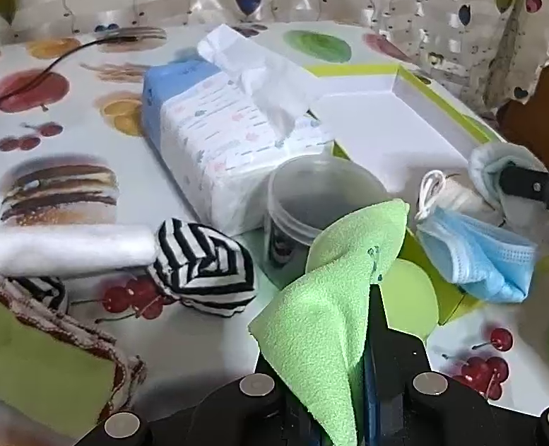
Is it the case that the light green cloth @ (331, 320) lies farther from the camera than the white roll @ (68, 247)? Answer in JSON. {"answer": false}
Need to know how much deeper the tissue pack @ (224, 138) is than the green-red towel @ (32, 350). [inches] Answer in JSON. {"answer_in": 3}
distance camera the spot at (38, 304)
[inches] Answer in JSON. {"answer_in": 7}
